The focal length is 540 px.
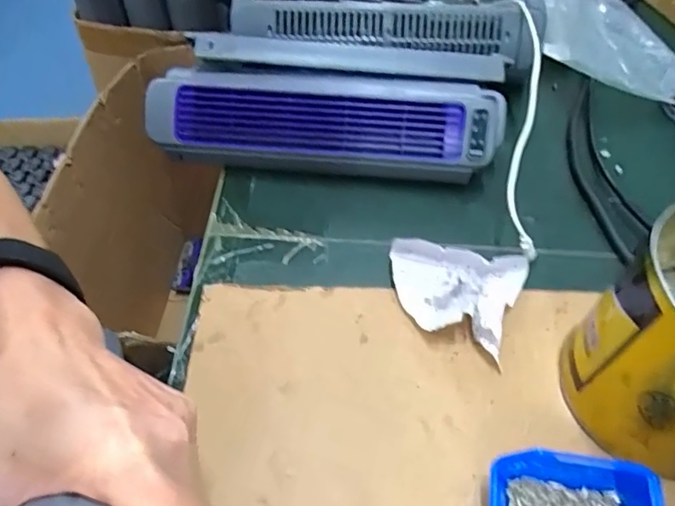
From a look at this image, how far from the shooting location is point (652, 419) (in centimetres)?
30.2

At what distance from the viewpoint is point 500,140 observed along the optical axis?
0.464 metres

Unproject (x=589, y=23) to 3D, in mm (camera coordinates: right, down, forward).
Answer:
(243, -222, 529)

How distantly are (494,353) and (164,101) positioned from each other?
1.111ft

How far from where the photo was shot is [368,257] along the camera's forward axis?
432mm

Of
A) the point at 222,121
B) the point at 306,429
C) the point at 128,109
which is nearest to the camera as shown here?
the point at 306,429

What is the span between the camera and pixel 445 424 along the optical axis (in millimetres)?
350

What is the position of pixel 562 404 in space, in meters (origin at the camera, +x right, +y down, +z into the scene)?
(0.147, 0.099, 0.356)

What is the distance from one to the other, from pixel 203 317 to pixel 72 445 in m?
0.204

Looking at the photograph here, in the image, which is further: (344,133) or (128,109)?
(128,109)

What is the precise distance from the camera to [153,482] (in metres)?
0.183

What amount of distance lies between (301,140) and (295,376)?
0.203m

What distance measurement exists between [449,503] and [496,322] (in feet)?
0.421

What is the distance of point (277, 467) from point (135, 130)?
3.256ft

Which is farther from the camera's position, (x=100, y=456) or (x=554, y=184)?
(x=554, y=184)

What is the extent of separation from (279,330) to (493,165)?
0.243m

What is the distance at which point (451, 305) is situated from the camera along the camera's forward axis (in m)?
0.397

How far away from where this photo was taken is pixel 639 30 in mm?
575

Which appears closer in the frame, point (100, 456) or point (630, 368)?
point (100, 456)

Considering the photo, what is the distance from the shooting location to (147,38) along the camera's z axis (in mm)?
920

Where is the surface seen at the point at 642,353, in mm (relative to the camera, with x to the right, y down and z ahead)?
(161, 53, 290)

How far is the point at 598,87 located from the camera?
1.768 feet

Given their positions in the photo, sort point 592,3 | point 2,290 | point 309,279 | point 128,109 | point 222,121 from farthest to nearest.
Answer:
point 128,109 > point 592,3 > point 222,121 > point 309,279 > point 2,290
